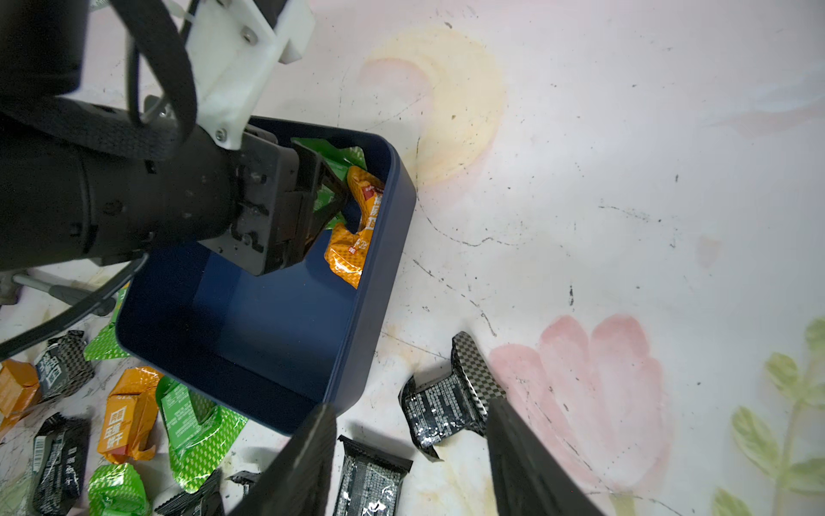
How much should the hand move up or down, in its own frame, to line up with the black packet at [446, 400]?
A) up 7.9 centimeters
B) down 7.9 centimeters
B)
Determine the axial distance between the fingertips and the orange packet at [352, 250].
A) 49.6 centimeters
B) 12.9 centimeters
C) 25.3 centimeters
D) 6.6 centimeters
B)
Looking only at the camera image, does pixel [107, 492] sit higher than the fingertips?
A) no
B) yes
A)
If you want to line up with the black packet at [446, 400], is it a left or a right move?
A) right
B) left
A)
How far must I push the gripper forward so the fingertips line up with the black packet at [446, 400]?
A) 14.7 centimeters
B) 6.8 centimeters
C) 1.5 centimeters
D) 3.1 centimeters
B)
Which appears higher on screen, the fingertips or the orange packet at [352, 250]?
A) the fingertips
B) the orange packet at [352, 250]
B)
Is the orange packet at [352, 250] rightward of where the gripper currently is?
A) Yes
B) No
B)
